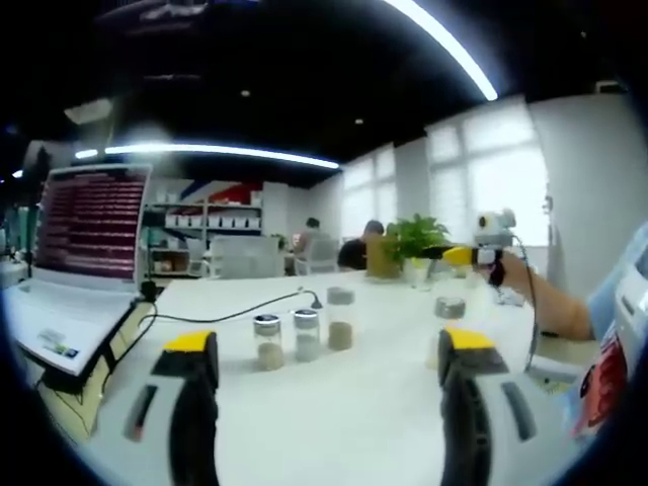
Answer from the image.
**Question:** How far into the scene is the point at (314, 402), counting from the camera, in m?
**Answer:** 0.229 meters

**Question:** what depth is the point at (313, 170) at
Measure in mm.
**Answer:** 5306 millimeters

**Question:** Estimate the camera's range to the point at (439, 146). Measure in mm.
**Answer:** 2513 millimeters

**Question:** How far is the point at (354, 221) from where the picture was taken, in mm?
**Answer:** 4247 millimeters

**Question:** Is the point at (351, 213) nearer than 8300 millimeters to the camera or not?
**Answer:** Yep

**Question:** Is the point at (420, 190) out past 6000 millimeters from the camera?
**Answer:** Nope

